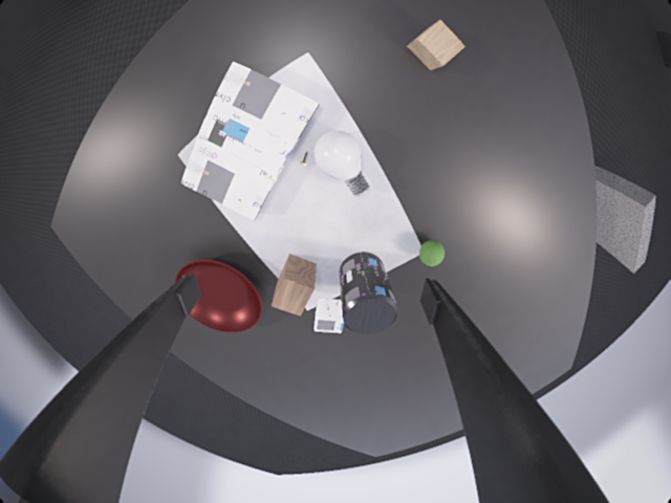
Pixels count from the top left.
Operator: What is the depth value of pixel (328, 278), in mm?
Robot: Roughly 427 millimeters from the viewpoint.
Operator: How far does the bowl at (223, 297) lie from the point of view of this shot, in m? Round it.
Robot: I'd say 0.44 meters.
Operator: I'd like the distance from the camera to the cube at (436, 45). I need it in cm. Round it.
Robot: I'd say 21 centimeters.
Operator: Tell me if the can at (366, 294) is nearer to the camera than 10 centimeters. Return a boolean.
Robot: False
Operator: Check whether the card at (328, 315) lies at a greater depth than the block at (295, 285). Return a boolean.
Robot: True
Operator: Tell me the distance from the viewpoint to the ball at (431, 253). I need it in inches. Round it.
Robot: Depth: 14 inches.
